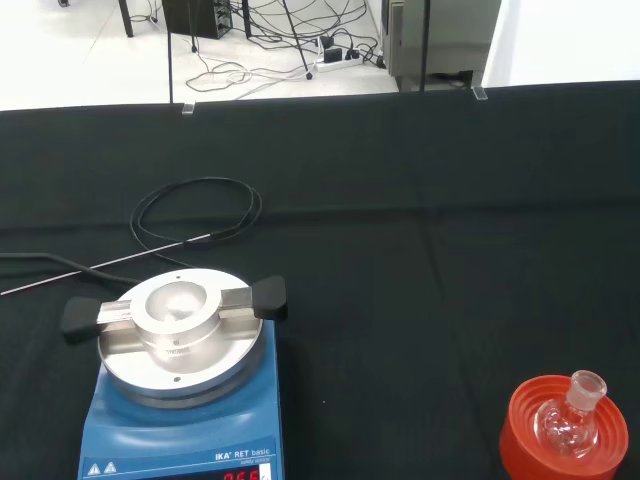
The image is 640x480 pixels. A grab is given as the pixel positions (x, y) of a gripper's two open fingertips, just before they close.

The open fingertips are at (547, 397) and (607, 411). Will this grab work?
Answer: Yes

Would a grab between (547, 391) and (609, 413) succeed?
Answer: Yes

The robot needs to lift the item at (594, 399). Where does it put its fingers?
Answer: [[549, 390], [606, 421]]

